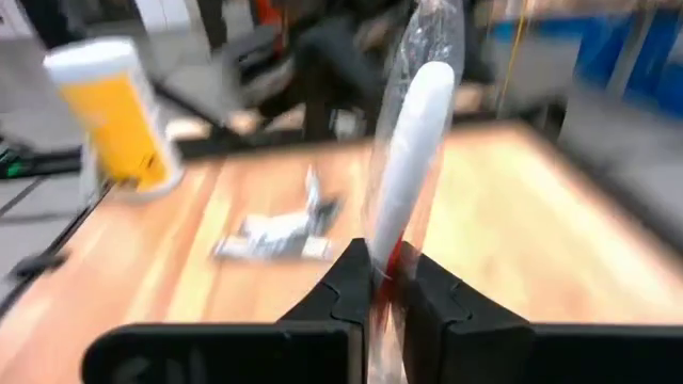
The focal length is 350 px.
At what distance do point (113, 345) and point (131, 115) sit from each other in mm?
512

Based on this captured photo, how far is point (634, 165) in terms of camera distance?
1.92m

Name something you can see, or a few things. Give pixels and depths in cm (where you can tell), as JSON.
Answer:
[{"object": "clear crinkly wrapper", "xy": [411, 127]}, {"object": "wrapped toothbrush", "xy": [382, 261], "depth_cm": 8.8}]

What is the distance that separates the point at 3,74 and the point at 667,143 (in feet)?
20.38

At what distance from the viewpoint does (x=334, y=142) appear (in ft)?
2.02

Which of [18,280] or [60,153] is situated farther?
[60,153]

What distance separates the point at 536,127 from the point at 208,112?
0.56 metres

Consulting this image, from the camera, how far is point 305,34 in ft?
0.57

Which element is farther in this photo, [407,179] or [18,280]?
[18,280]

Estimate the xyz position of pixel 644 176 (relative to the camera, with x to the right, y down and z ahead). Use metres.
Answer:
(1.626, -0.093, 1.845)

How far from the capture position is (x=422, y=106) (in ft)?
0.25

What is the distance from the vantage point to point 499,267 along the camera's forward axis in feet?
1.20

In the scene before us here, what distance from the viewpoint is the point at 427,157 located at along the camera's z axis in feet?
0.26

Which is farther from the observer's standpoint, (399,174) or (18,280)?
(18,280)

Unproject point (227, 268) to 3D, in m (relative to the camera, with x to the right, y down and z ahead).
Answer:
(-0.133, 0.085, 0.394)

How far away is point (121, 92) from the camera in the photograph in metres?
0.44

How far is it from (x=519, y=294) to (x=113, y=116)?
1.723ft

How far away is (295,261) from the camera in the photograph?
39.5 centimetres
